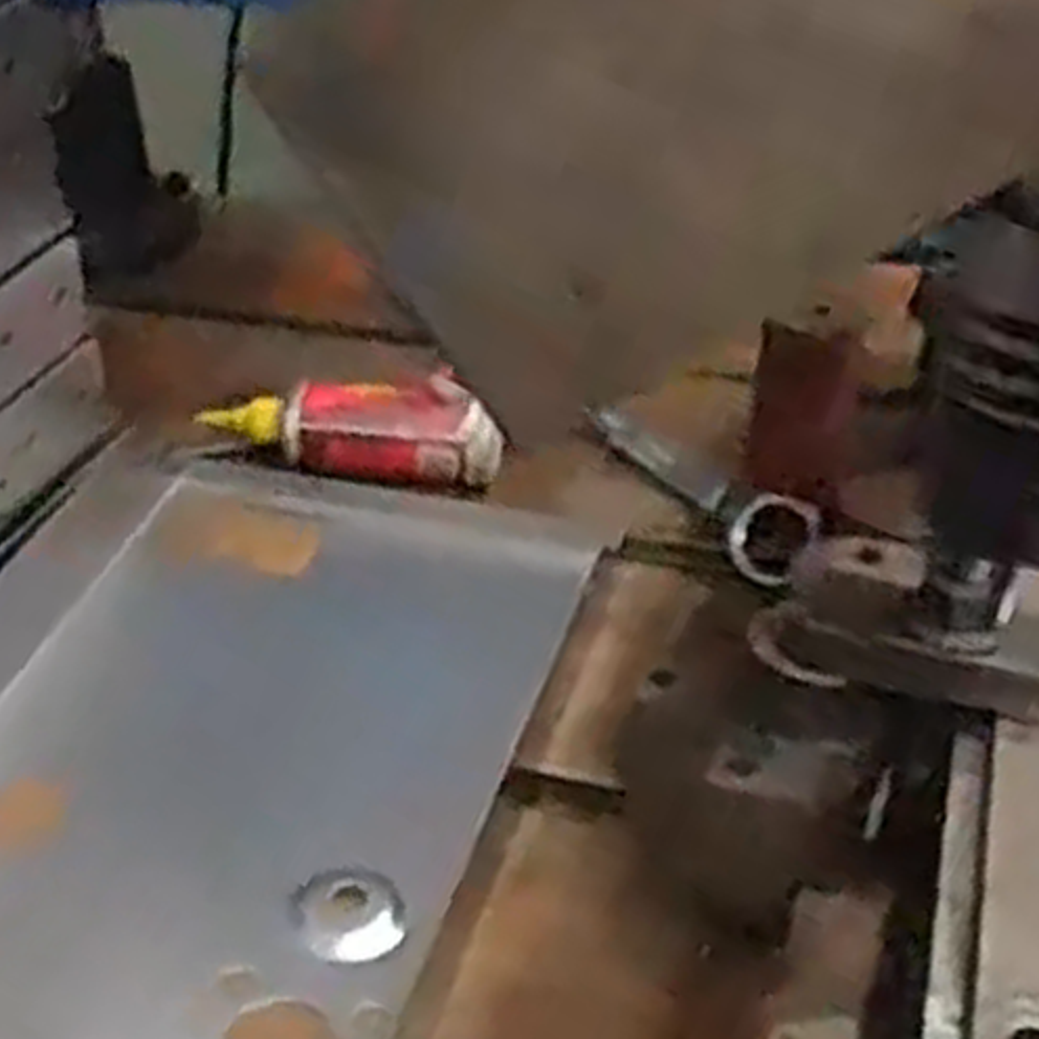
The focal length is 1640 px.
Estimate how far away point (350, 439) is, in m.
0.705
